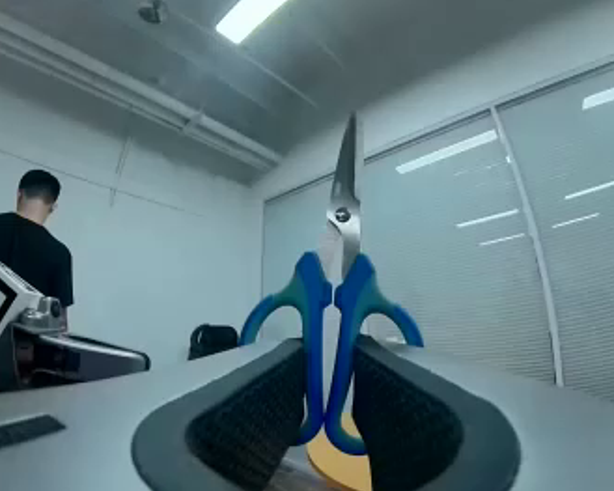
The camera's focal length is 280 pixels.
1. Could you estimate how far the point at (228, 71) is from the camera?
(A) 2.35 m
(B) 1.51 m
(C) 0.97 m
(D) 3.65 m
A
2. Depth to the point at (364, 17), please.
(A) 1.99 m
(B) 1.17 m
A
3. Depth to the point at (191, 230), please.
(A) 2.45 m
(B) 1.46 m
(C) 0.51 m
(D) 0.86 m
A
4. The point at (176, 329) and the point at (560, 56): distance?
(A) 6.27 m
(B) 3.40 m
B
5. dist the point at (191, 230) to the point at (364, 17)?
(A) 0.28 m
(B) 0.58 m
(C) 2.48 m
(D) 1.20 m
C
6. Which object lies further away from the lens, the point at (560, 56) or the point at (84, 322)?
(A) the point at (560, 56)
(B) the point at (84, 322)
B
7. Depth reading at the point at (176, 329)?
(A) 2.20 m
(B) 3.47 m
A
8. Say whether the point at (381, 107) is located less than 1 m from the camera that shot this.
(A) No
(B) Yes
A
